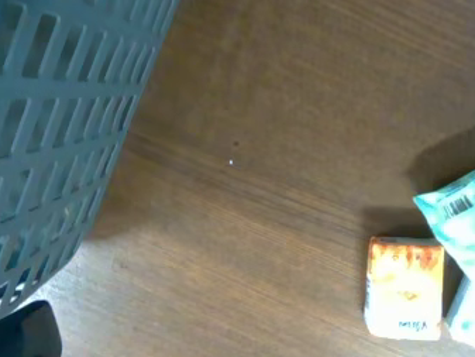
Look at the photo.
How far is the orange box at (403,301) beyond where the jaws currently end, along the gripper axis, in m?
Around 0.195m forward.
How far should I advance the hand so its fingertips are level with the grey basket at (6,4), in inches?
It's 3.8in.
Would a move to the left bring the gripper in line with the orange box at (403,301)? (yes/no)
No
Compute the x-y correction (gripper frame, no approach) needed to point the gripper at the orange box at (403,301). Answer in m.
It's 0.088m right and 0.175m down in the gripper's frame.
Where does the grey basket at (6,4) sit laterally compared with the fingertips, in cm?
Estimate: 9.9cm left.
